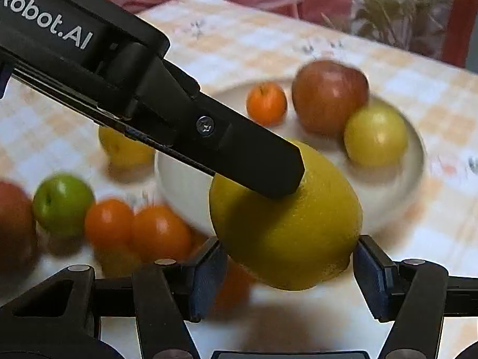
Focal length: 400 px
As the frame is displayed, does the yellow-green fruit located at (298, 240) sit down or up from the brown fruit located at (327, 89)? down
To get to the beige plate located at (386, 192), must the yellow-green fruit located at (298, 240) move right or left in the picture? right
Ignoring horizontal offset, is the brown fruit located at (327, 89) down or up from the beige plate located at (386, 192) in the frame? up
Is a finger opening of 7cm wide enough for the brown fruit located at (327, 89)? (Y/N) Y.
Toward the brown fruit located at (327, 89): does the yellow-green fruit located at (298, 240) go closer to the camera or farther from the camera? farther
Along the camera's depth axis, is the yellow-green fruit located at (298, 240) farther or closer than the beige plate located at (386, 192)? closer
